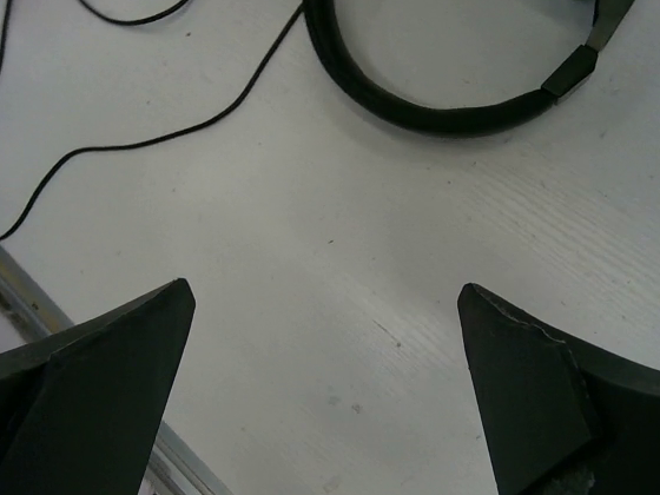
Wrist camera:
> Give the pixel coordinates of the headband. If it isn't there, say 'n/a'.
(440, 119)
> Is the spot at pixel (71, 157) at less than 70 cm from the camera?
Yes.
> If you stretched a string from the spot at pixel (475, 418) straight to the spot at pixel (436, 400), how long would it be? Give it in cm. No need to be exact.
2 cm.
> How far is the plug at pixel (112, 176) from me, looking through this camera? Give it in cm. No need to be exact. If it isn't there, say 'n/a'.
n/a
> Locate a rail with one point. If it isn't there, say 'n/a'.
(14, 288)
